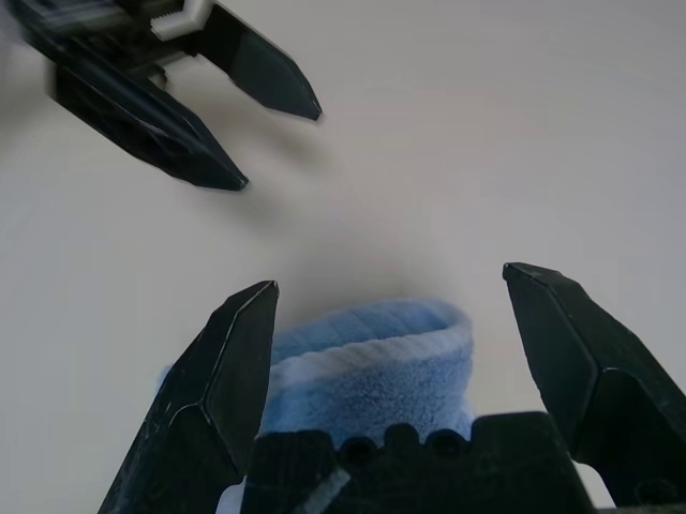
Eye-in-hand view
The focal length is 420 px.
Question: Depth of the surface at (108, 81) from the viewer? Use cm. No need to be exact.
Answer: 17 cm or so.

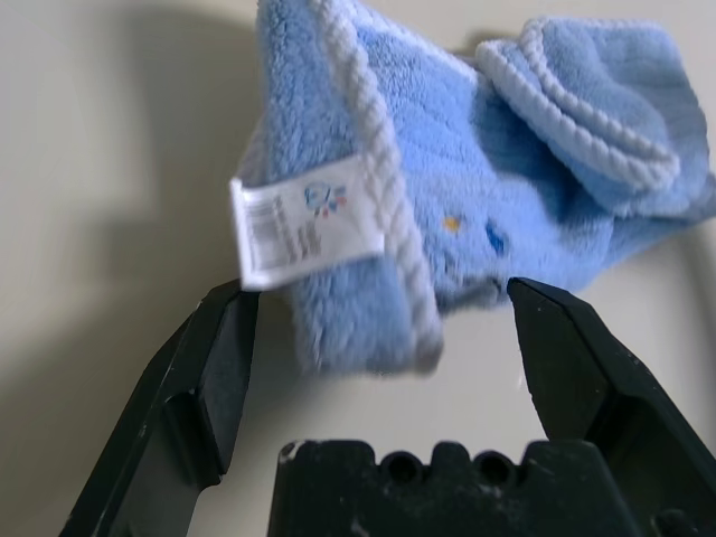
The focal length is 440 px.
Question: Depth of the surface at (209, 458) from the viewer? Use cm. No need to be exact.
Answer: 8 cm or so.

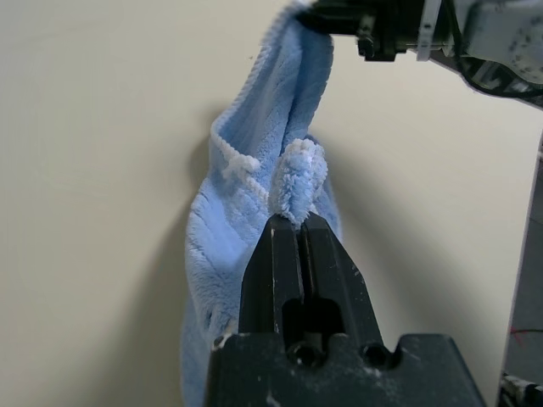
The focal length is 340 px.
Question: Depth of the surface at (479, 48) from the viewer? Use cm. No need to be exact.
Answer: 25 cm or so.

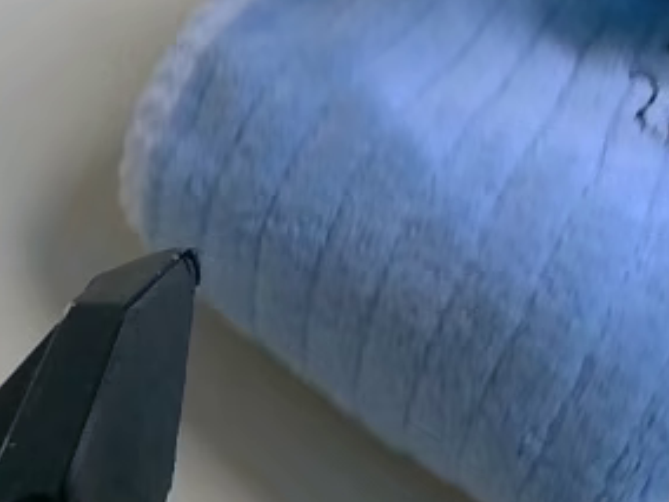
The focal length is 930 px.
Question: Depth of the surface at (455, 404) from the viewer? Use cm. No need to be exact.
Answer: 19 cm or so.

